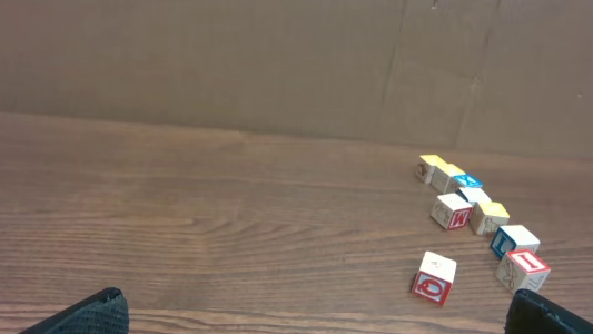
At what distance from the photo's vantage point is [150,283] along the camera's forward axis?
1.013 feet

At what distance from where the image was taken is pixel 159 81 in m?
0.60

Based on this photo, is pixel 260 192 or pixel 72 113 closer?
pixel 260 192

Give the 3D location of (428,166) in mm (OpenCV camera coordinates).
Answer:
(189, -1, 508)

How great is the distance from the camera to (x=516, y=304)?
81 millimetres

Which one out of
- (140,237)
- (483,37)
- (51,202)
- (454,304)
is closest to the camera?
(454,304)

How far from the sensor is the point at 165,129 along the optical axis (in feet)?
1.94

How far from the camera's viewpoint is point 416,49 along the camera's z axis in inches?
22.35

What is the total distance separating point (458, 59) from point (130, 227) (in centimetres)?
53.0

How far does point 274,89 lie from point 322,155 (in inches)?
5.46

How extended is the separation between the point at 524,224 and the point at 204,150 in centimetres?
44.5

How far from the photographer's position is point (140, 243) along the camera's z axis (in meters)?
0.35

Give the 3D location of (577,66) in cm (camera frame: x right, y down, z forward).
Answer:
(46.5, -16.7, 57.8)

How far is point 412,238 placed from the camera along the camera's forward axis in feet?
1.29

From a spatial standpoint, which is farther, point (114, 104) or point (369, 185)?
point (114, 104)

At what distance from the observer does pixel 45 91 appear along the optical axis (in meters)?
0.61

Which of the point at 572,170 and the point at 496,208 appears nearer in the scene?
the point at 496,208

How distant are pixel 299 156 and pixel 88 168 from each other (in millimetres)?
283

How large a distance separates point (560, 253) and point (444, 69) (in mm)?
325

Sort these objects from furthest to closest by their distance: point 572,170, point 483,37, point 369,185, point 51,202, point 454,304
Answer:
point 572,170
point 483,37
point 369,185
point 51,202
point 454,304

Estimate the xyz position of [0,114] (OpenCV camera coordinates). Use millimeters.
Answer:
(-469, -83, 592)

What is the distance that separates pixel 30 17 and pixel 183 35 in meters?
0.22

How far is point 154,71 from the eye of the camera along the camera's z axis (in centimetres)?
59.0
